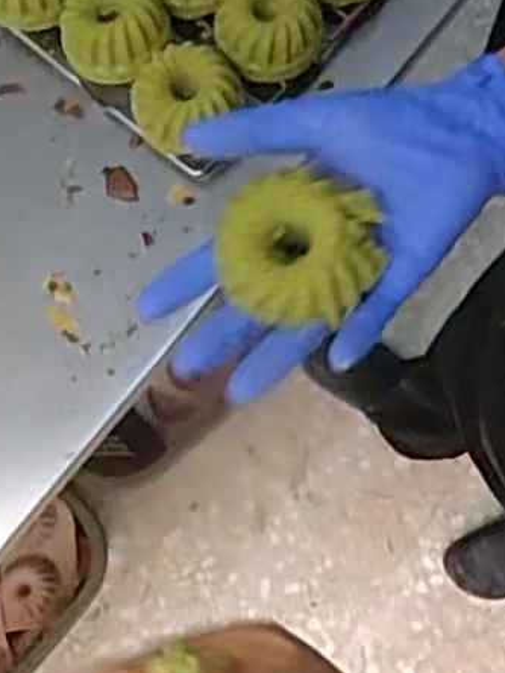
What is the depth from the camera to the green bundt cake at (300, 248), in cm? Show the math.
Opposite edges: (214, 252), (386, 254)
Real size parallel to the image plane ≈ 6.9 cm
Size in pixels = √((386 − 214)² + (254 − 252)²) = 172 px
Focal length ≈ 960 px
Distance from the camera = focal length × real size / size in pixels = 960 × 6.9 / 172 = 38.5 cm
